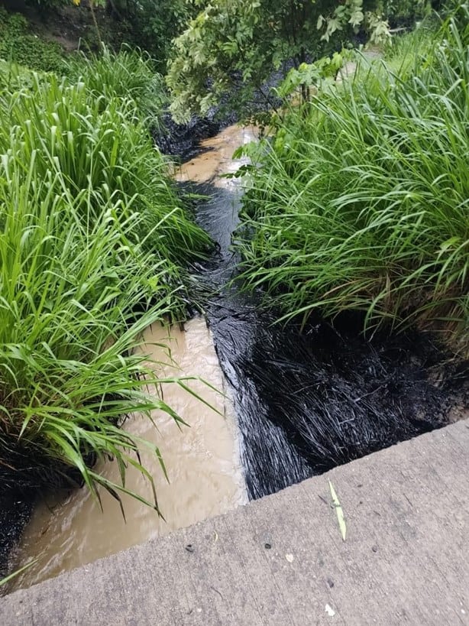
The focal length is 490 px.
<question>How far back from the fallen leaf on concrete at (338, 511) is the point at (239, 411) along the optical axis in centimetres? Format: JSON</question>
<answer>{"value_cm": 52.6}</answer>
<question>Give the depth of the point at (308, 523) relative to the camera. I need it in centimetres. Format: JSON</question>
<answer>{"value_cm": 111.5}</answer>
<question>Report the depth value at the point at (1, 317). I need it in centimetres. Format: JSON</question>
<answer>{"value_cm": 119.3}</answer>
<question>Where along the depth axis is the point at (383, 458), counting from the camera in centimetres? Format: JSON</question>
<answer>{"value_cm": 122.7}</answer>
